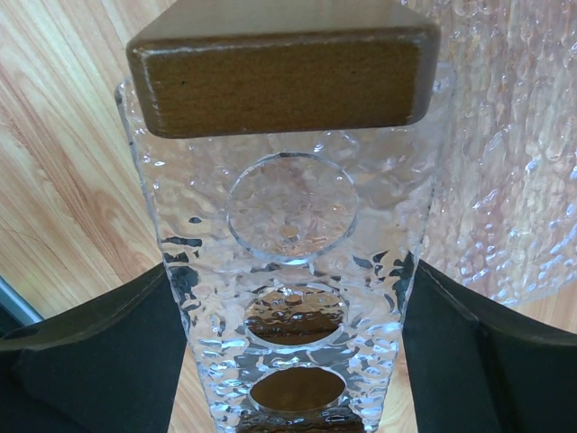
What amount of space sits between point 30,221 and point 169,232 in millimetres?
131

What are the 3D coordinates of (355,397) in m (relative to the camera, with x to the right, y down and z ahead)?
(0.024, 0.064, 0.137)

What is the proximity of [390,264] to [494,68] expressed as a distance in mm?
101

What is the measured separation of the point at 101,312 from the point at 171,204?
29 millimetres

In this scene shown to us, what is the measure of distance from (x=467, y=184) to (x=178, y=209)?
0.479 feet

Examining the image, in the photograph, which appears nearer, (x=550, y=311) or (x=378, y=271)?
(x=378, y=271)

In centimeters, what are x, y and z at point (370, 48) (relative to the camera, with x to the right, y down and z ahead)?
(1.4, -2.9, 6.7)

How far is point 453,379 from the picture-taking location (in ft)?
0.290

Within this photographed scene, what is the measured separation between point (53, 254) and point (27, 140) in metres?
0.064

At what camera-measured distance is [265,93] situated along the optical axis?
7.0cm

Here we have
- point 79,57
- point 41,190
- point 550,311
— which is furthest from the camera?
point 550,311

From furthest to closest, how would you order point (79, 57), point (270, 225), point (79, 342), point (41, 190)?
point (41, 190), point (79, 57), point (270, 225), point (79, 342)

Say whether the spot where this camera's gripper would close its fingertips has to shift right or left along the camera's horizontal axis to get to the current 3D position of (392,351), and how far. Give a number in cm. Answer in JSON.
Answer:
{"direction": "right", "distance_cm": 3.7}

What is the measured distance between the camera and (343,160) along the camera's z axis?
0.084 m

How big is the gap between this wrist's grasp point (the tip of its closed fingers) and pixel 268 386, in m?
0.044

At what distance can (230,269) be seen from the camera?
10.0cm

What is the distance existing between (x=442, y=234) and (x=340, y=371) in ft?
0.347

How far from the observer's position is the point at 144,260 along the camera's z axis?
0.665ft

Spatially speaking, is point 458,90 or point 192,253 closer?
point 192,253

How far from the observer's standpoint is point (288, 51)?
6.6cm

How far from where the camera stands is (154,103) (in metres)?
0.070

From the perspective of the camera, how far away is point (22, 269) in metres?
0.202

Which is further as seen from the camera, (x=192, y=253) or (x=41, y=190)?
(x=41, y=190)

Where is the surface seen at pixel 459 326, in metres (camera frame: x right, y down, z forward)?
(0.038, 0.024, 0.085)

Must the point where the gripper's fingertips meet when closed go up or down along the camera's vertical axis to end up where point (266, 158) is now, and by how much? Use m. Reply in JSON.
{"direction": "up", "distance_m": 0.029}

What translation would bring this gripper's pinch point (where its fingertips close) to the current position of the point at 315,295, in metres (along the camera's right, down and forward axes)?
(0.012, 0.005, -0.042)

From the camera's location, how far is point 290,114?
0.239 ft
